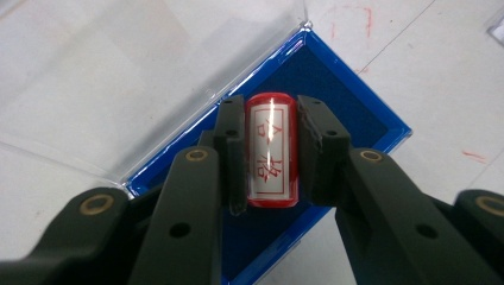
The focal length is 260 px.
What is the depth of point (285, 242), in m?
0.132
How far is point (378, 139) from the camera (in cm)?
13.8
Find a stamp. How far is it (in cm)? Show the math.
Pixel: (271, 149)
Edges: (270, 93), (272, 207)
Apparent size = sqrt((272 - 270)^2 + (207 - 93)^2) = 114 px
Actual size: about 4.6 cm
Distance from the camera = focal length * actual size / apparent size = 260 * 4.6 / 114 = 10.5 cm
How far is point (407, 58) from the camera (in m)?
0.159
